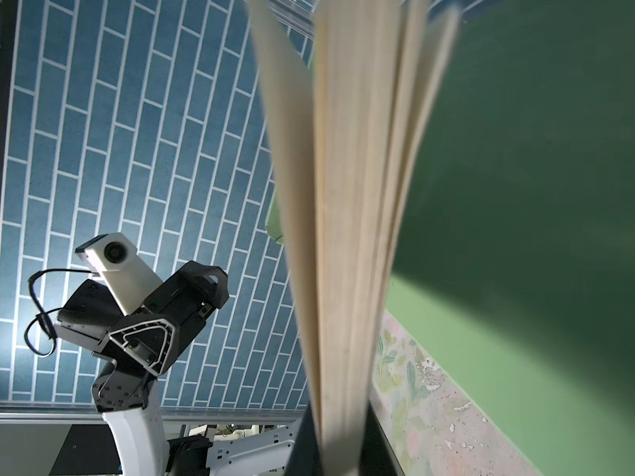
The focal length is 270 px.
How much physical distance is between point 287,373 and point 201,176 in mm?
611

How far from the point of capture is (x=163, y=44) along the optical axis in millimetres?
588

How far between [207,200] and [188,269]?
40.6cm

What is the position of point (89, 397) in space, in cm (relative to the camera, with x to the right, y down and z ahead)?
(-60.1, 39.5, 73.7)

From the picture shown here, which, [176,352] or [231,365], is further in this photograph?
[231,365]

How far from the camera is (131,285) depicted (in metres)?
0.304

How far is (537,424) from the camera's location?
88mm

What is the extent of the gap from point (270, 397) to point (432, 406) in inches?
23.17

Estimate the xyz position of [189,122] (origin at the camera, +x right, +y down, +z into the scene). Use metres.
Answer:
(-0.284, -0.239, 0.631)

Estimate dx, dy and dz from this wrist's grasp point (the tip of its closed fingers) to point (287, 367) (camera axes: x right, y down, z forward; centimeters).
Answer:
(-9.9, 33.8, 76.6)

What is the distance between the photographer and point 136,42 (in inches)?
22.77

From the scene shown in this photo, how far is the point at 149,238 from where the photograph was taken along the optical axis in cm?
66.9

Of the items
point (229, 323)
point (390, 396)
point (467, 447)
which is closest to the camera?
point (467, 447)

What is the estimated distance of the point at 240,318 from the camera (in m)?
0.777

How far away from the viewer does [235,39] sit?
61.5cm

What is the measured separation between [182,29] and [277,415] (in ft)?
3.298

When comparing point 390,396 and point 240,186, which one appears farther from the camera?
point 240,186

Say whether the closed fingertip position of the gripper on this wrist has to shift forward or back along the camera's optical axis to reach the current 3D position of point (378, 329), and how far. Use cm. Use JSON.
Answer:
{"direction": "back", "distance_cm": 3.3}

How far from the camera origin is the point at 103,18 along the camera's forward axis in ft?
1.835

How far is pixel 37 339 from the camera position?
0.666 metres

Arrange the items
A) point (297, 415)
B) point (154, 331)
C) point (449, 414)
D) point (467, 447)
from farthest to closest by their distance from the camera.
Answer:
point (297, 415) → point (449, 414) → point (467, 447) → point (154, 331)

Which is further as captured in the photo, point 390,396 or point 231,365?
point 231,365

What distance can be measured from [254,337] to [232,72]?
0.646 meters

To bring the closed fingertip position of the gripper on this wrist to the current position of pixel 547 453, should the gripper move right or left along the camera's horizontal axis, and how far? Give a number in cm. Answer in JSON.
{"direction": "right", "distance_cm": 7.4}

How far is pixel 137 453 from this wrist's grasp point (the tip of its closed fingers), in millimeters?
461

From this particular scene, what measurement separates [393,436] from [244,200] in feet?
1.975

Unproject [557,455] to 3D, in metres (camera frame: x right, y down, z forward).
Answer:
(0.080, 0.068, 0.082)
